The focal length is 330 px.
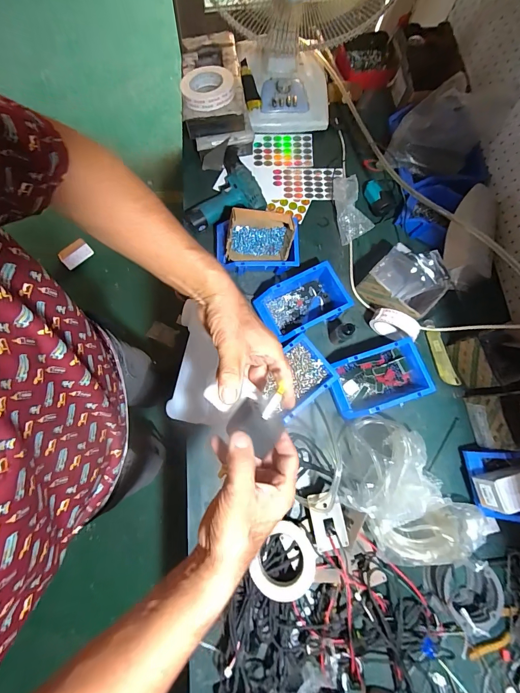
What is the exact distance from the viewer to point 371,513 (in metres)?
0.594

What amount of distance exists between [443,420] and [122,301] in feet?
4.415

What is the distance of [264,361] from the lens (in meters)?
0.403

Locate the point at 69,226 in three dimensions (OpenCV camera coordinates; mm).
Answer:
(-829, -541, 1331)

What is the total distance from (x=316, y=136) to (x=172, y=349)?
983mm

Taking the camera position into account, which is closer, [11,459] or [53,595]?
[11,459]

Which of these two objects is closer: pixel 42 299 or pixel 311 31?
pixel 42 299

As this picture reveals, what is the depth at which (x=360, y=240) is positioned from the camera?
2.604 ft

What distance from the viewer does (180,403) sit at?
0.609 meters

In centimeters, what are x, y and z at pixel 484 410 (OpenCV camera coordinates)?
(43.7, 10.8, 71.2)

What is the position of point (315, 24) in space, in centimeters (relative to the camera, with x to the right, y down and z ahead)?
(12.5, -75.7, 68.4)

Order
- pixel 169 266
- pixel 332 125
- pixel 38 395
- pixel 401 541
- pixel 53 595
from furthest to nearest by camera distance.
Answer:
pixel 53 595 > pixel 332 125 > pixel 401 541 > pixel 169 266 > pixel 38 395

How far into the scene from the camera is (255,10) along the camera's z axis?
59.4cm

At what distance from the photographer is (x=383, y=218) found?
808mm

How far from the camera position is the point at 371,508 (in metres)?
0.594

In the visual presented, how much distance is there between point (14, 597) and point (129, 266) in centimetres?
141.8

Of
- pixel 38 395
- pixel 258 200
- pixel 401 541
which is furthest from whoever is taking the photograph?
pixel 258 200

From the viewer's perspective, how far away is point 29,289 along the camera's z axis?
0.881 feet

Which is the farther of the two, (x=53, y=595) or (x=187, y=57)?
(x=53, y=595)

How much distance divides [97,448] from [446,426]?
68.0 centimetres

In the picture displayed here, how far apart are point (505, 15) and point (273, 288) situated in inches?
33.02

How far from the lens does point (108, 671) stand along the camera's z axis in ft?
1.016

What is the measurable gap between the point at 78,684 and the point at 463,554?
0.588 metres
